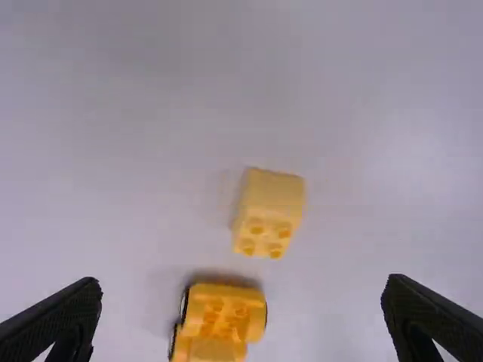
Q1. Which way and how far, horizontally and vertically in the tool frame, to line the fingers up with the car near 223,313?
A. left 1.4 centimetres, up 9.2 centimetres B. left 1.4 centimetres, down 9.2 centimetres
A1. B

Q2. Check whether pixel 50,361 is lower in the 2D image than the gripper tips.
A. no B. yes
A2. B

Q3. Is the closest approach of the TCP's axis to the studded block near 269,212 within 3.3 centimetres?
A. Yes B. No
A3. A

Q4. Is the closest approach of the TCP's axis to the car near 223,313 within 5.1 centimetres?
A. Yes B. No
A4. B

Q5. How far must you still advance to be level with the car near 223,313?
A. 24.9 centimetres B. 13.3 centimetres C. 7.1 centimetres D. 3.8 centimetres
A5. C

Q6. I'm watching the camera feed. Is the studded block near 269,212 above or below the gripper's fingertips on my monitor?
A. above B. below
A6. A

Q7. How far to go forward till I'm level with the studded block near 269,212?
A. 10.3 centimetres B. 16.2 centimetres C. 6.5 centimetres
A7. C

